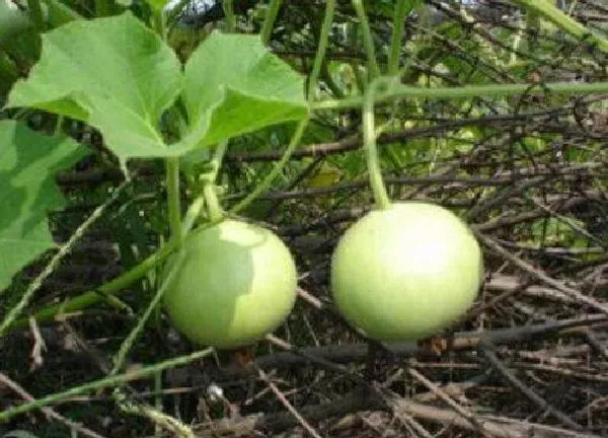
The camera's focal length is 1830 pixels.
In the comparison of the large lobed leaf at (153, 81) and the fruit stem at (372, 144), the larger is the large lobed leaf.
Relative to the camera, the round green fruit at (405, 271) sits at a depth of 138 cm.
Measured point to point, the fruit stem at (372, 144) and the round green fruit at (405, 271) are 11 cm apart.
The estimated width of the round green fruit at (405, 271) is 12 cm.
From the viewpoint of this photo, the large lobed leaf at (153, 81) is 136 cm away.
